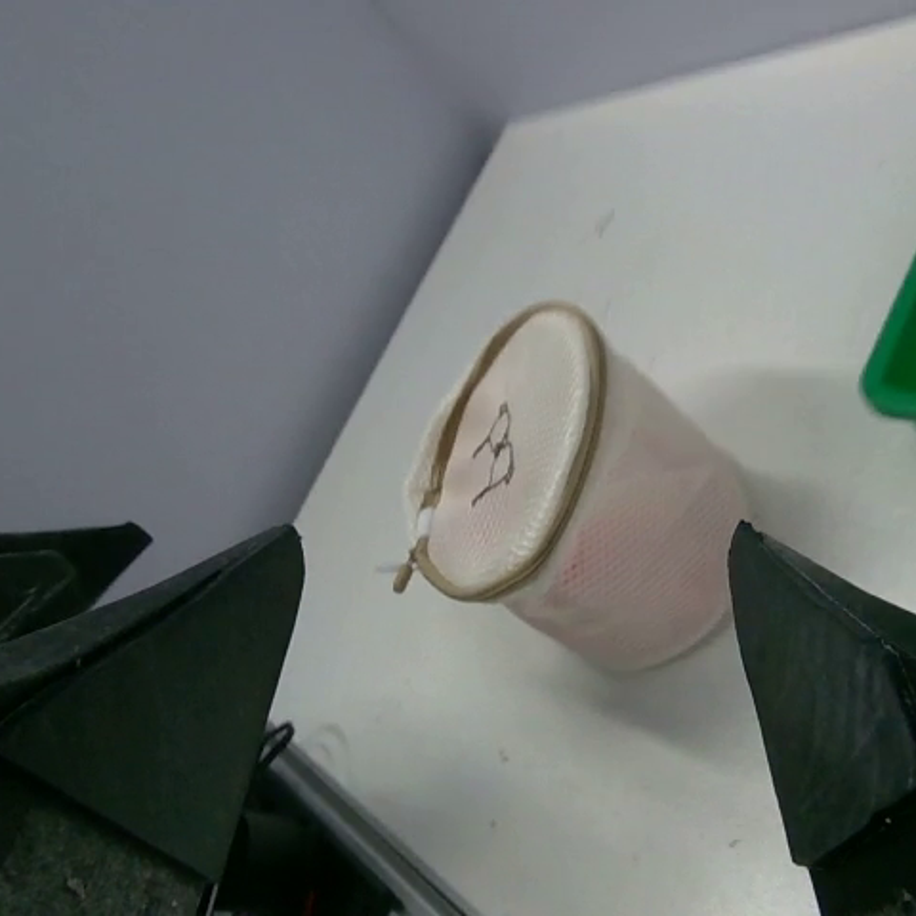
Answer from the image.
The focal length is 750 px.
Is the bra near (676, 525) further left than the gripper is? no
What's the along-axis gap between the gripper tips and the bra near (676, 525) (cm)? 13.9 cm
